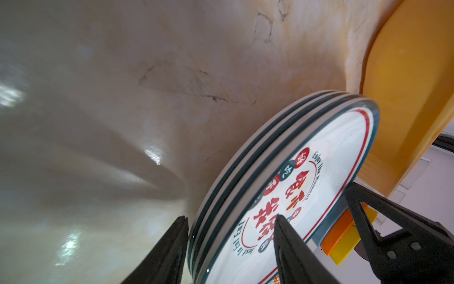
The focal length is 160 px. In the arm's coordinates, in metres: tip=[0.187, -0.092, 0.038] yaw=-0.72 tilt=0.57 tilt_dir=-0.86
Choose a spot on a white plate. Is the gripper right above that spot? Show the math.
White plate: at (338, 135)
Where the gripper would land: (203, 189)
Gap right in the picture ≈ 0.096 m
Gap up in the picture ≈ 0.031 m
Picture right, in the arm's axes = (cos(yaw), sin(yaw)) = (cos(-0.72), sin(-0.72)) = (0.752, -0.659)
Picture up, in the arm's axes = (-sin(yaw), cos(yaw)) = (0.659, 0.752)
Move = gap right × picture right + gap up × picture up = 0.096 × (0.752, -0.659) + 0.031 × (0.659, 0.752) = (0.093, -0.040) m
Goal = tip + move = (0.187, -0.092) + (0.093, -0.040) = (0.280, -0.132) m
Length of the move = √(0.093² + (-0.040)²) = 0.101 m
Lined up (within 0.02 m)? 0.101 ≥ 0.02, so no
